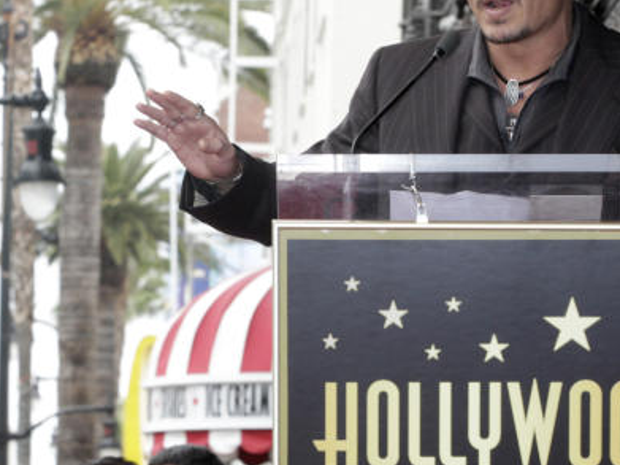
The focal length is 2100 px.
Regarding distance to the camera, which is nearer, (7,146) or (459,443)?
(459,443)

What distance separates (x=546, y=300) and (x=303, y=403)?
1.30 ft

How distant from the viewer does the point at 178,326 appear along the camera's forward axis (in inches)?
1080

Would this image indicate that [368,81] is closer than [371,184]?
No

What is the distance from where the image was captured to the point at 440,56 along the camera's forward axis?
13.8ft

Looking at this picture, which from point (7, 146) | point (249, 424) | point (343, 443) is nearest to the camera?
point (343, 443)

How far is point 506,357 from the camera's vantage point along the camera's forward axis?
315cm

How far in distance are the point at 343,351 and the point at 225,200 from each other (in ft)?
2.05

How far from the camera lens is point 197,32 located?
34.9 metres

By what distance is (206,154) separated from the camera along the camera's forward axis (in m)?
3.58

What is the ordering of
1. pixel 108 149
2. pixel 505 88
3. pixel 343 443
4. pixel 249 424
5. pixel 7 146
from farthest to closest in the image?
pixel 108 149, pixel 7 146, pixel 249 424, pixel 505 88, pixel 343 443

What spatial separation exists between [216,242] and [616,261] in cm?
5185

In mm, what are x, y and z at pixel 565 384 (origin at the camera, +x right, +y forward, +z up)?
(380, 3141, -226)

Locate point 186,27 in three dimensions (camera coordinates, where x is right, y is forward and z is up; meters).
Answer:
(-2.05, 34.82, 3.40)

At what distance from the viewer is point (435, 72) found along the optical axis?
4.16m

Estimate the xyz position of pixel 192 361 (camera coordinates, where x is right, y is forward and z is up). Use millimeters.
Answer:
(-1410, 25232, -1542)

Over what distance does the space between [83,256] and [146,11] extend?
4.66 meters

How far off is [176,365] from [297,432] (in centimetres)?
2279

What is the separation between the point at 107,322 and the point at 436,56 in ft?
149

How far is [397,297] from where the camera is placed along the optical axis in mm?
3156

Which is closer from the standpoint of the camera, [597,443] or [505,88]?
[597,443]

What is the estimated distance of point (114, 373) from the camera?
164 feet

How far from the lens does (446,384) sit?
3.14 m
